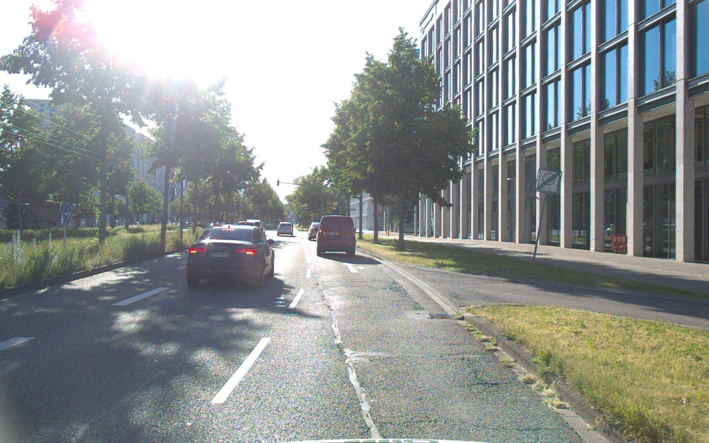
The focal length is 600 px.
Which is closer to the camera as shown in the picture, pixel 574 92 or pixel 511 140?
pixel 574 92

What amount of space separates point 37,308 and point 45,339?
9.37ft

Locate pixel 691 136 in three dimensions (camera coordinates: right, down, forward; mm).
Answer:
(14094, -3331, 25402)

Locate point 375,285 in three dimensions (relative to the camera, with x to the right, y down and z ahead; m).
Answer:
(0.39, 1.63, 15.03)

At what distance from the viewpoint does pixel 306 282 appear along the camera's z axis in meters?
15.3

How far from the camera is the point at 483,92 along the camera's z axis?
51824 mm

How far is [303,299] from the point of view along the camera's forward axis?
1215 centimetres

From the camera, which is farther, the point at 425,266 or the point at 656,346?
the point at 425,266

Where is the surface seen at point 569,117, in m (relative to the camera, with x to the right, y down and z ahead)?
(12.86, -5.85, 36.68)

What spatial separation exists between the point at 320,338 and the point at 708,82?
22777mm

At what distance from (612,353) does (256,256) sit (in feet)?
28.0

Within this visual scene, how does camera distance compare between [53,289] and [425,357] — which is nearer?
[425,357]

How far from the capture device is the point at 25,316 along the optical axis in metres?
9.28

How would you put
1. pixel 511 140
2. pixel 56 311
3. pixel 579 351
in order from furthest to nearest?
pixel 511 140, pixel 56 311, pixel 579 351

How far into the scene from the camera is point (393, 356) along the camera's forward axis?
7.12 m

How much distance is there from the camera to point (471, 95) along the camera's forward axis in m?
55.5

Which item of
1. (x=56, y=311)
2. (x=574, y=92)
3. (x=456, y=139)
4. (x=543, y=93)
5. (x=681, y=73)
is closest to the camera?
(x=56, y=311)

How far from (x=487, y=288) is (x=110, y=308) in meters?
8.70

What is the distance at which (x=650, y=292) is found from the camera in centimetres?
1410

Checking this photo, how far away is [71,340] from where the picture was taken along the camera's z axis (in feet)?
24.8

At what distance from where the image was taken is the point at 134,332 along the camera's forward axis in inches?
321

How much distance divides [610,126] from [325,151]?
1822 centimetres

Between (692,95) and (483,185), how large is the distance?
2697 cm
